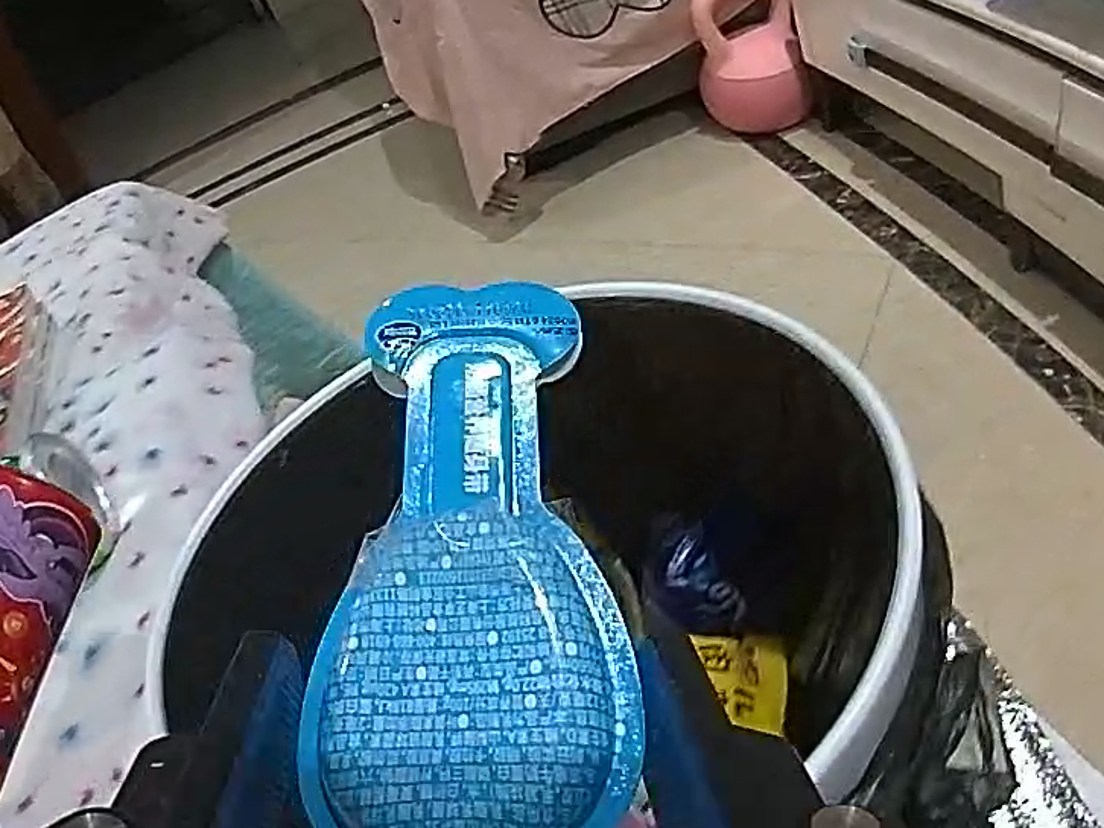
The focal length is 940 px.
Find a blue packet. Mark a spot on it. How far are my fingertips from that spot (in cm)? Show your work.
Where the fingertips would meet: at (464, 669), depth ≈ 12.9 cm
Blue packet: at (473, 679), depth ≈ 10.3 cm
Forward = object depth − fingertip depth = 10.3 − 12.9 = -2.6 cm
Right of the fingertips ≈ 0.1 cm
Down from the fingertips ≈ -0.6 cm
Straight-line distance = √(forward² + right² + down²) = √((-2.6)² + 0.1² + (-0.6)²) = 2.7 cm
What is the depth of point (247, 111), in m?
2.511
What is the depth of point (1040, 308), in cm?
87.3
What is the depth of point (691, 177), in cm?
133.0
